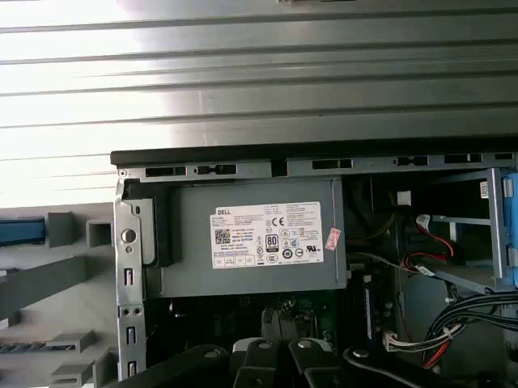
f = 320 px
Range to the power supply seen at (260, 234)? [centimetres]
around 22.2 centimetres
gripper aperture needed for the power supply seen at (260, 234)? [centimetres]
around 7.7 centimetres
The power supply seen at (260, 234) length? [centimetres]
around 12.5 centimetres
